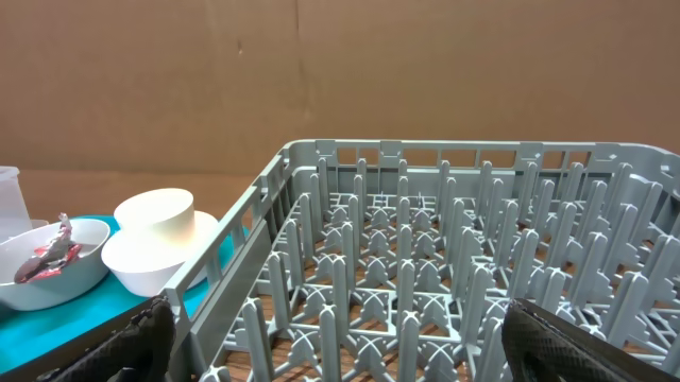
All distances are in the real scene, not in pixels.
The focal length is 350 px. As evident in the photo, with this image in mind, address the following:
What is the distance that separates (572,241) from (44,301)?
21.55 inches

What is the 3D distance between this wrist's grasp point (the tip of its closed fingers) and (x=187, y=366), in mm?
217

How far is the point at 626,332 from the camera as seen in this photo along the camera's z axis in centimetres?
27.4

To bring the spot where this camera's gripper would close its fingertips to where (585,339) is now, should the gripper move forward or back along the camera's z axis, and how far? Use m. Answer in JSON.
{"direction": "back", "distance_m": 0.026}

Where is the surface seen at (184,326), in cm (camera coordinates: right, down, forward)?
(-10.8, 9.7, 24.2)

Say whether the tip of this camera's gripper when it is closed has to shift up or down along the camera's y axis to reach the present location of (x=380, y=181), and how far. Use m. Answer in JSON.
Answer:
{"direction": "up", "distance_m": 0.046}

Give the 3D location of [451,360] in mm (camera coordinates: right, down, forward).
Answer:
(85, 127, 255)

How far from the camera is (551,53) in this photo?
19.96 inches

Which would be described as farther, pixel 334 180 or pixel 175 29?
pixel 175 29

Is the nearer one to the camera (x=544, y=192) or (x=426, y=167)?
(x=544, y=192)

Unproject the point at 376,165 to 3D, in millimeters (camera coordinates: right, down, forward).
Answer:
(58, -36, 505)

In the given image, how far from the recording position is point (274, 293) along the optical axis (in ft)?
0.97

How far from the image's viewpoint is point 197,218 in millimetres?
418

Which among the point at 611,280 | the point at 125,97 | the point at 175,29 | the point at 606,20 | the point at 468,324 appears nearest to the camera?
the point at 468,324

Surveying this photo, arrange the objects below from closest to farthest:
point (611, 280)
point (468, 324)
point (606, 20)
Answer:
point (468, 324) < point (611, 280) < point (606, 20)

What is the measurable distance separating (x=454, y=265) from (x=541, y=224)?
12.6 cm

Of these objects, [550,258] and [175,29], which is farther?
[175,29]

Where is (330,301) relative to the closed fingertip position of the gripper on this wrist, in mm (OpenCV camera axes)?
(-5, 73, 235)

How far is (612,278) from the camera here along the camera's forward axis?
35.2 centimetres

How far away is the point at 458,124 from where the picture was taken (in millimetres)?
569

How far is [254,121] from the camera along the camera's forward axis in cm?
62.1

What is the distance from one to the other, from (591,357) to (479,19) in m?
0.55

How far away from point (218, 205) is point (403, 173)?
298 millimetres

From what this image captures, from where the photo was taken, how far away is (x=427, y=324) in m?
0.31

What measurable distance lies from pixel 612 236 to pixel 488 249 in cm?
12.3

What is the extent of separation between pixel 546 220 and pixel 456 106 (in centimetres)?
23.7

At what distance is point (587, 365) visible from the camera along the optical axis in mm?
64
